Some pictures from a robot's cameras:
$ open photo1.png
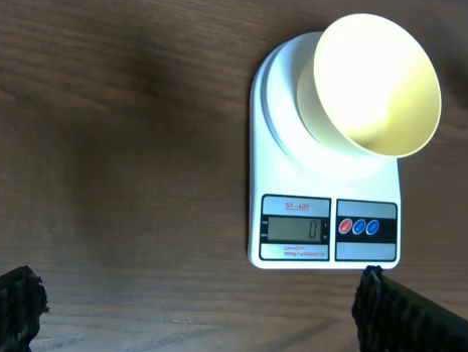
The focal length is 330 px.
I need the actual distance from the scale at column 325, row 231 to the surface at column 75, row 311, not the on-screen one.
approximately 216 millimeters
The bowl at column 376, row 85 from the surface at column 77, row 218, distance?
approximately 287 millimeters
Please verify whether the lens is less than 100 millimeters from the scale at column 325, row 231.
no
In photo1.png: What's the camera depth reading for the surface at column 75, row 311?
approximately 232 millimeters
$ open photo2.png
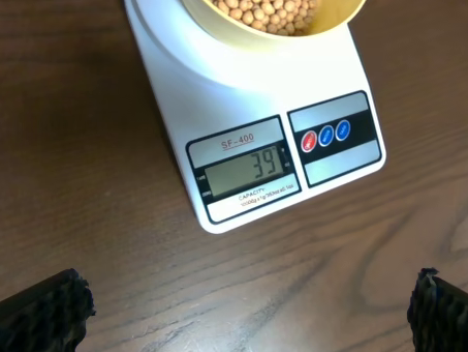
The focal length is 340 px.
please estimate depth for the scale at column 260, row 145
approximately 223 millimeters
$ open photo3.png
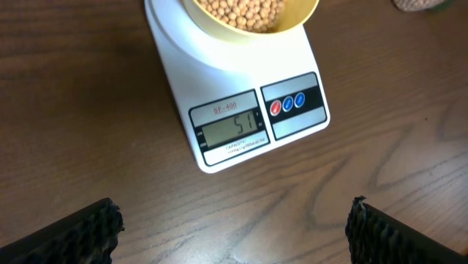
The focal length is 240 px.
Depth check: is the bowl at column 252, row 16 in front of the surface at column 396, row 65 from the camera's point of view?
yes
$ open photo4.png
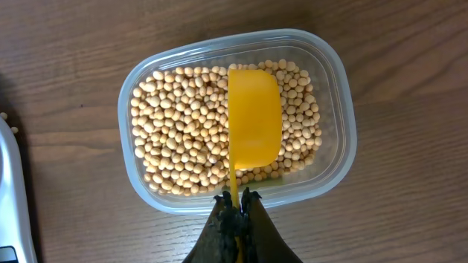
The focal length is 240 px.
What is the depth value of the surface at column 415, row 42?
approximately 223 millimeters
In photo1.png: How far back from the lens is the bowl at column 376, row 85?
approximately 315 millimeters
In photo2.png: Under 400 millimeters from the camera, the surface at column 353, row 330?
yes
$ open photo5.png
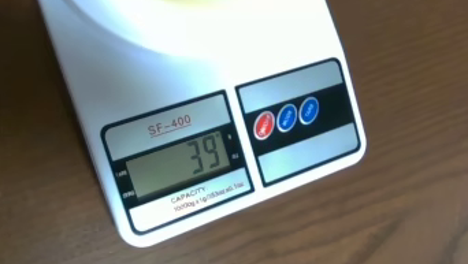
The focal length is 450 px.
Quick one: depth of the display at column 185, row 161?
approximately 220 millimeters
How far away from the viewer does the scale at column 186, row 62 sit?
approximately 225 millimeters
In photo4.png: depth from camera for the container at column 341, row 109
approximately 159 millimeters
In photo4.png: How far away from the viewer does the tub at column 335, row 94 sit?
approximately 161 millimeters
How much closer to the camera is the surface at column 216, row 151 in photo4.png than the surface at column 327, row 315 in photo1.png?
126 millimeters
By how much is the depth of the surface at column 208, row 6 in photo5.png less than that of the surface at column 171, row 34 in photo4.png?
44 millimeters
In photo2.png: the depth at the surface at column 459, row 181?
approximately 285 millimeters
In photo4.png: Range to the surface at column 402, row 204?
approximately 223 millimeters
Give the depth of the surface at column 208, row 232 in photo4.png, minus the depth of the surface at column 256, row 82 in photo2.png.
-146 millimeters
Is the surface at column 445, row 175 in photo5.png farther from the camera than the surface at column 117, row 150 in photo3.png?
yes
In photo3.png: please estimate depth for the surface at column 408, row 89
approximately 317 millimeters
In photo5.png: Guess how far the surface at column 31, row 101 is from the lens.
approximately 215 millimeters
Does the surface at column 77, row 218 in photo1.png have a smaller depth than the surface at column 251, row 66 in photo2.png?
no
